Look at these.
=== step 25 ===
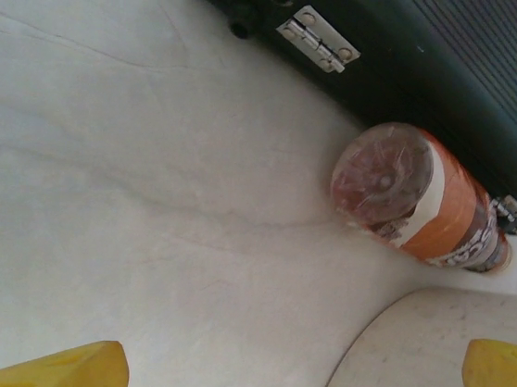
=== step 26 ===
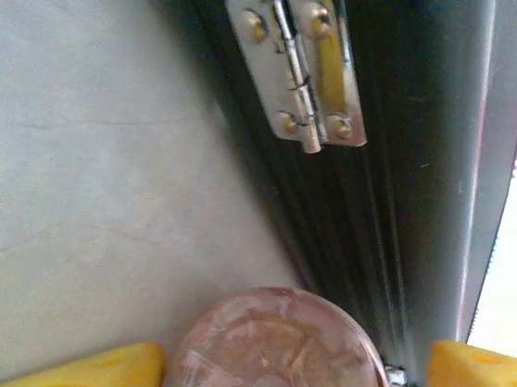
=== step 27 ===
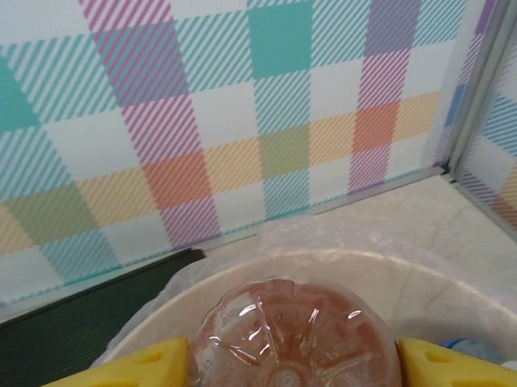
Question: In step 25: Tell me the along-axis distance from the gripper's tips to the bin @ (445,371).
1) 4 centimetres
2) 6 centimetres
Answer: 2

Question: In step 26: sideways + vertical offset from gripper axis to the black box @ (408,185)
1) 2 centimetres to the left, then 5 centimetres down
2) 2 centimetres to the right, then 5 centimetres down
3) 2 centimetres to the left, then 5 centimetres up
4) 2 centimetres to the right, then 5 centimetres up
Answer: 4

